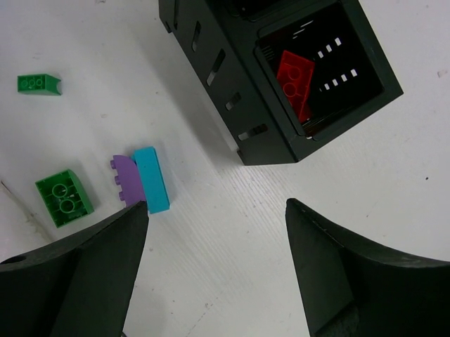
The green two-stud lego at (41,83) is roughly 18 mm across.
